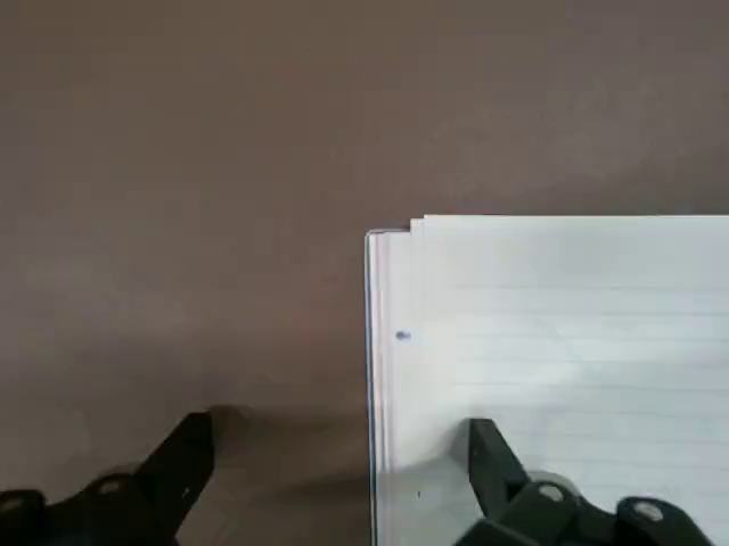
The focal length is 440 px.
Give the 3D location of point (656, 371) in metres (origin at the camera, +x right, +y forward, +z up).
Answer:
(0.093, 0.141, -0.030)

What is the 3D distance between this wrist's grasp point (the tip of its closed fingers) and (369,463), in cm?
1.7

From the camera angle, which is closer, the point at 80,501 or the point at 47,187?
the point at 80,501

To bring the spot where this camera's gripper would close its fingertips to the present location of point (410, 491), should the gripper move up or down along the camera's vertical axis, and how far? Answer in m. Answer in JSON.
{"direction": "down", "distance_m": 0.019}

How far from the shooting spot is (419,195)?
0.15 m

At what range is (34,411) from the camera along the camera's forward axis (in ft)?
0.50

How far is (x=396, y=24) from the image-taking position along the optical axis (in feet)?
0.49

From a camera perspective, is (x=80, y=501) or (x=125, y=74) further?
(x=125, y=74)

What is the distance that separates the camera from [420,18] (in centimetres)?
14.9

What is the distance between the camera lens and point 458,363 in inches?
5.65

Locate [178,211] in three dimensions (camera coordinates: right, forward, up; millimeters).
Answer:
(-64, 151, 23)

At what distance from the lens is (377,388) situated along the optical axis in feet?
0.48

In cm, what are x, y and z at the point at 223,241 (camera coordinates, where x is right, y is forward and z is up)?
(-4.8, 15.0, 1.3)

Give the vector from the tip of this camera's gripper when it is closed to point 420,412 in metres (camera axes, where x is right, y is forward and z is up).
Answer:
(0.026, -0.012, 0.007)

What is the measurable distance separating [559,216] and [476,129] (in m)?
0.04

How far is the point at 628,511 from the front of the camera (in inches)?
3.51

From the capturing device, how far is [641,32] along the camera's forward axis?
14.7 centimetres

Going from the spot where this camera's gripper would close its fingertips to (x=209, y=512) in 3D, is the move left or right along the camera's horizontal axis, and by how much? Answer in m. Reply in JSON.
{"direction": "left", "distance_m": 0.046}

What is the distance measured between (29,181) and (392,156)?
12.6 cm

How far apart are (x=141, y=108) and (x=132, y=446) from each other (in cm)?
11.6

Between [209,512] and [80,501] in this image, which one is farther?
[209,512]

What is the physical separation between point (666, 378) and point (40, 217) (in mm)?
217

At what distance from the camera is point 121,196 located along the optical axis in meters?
0.15

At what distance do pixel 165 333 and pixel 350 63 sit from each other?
0.367 ft

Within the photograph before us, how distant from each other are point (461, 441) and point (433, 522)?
0.03 metres
